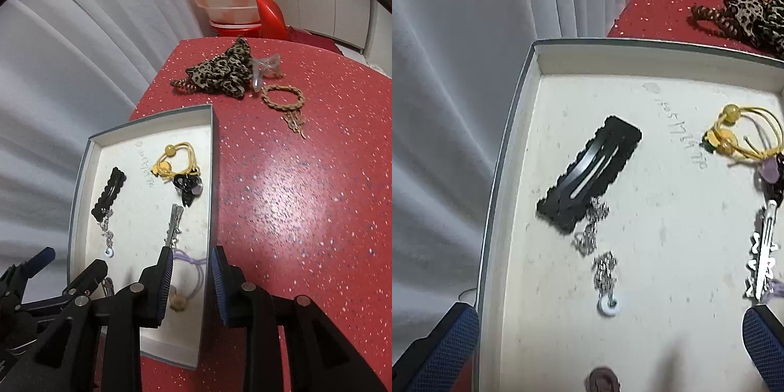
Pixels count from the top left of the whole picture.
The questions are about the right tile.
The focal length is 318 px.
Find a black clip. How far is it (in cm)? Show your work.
Position in the image: (588, 175)
Edges: (550, 223), (631, 124)
Apparent span = √((631 - 550)² + (223 - 124)²) = 128 px
Real span ≈ 8.2 cm
Depth = focal length · real span / apparent span = 318 · 8.2 / 128 = 20.4 cm
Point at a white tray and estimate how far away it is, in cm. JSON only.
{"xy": [498, 193], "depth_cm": 17.0}
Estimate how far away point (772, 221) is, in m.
0.19
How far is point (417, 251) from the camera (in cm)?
42.2
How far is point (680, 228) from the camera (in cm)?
19.0
